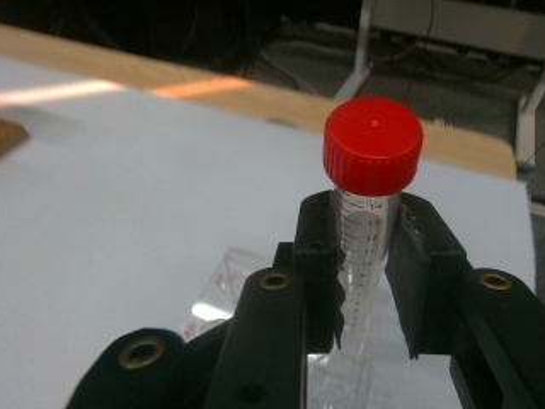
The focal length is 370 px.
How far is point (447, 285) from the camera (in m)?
0.074
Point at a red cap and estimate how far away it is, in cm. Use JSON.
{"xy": [372, 161], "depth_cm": 6.0}
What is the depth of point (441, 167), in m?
0.337
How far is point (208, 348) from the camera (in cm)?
6.6
